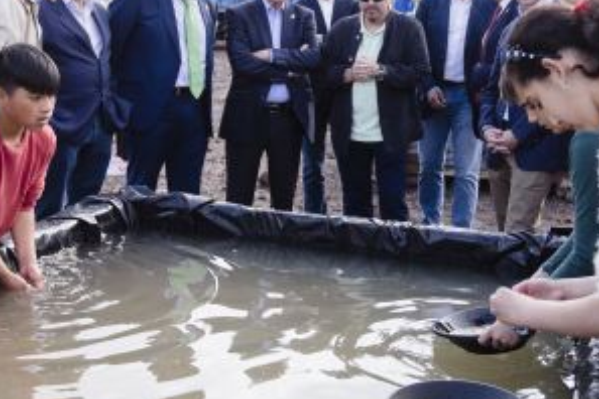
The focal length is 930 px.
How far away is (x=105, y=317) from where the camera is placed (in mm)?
3928

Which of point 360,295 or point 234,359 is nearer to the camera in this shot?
point 234,359

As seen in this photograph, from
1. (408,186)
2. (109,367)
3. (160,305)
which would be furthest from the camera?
(408,186)

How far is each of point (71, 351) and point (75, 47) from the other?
211cm

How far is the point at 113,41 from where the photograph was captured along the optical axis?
18.1ft

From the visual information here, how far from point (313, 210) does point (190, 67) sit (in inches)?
49.6

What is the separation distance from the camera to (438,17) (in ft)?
19.3

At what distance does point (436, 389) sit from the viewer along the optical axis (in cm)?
286

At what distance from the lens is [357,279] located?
451 centimetres

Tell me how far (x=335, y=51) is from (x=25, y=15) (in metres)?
1.83

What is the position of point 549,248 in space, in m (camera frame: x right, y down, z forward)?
(1.19, 0.24, 4.38)

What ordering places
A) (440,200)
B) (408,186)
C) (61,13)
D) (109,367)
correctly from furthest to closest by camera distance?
(408,186), (440,200), (61,13), (109,367)

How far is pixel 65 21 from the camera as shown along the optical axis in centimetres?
509

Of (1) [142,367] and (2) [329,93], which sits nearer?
(1) [142,367]

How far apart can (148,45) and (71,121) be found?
707 millimetres

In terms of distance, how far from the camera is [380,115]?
218 inches

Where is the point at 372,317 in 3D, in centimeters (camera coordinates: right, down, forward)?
(32, 51, 403)

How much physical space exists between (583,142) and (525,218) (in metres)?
2.01

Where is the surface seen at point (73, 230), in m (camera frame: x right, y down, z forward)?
(-1.10, 0.15, 4.72)

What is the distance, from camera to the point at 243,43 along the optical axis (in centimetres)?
570

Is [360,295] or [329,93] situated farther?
[329,93]

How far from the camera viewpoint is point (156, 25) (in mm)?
5460

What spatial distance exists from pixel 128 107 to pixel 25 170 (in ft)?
5.02
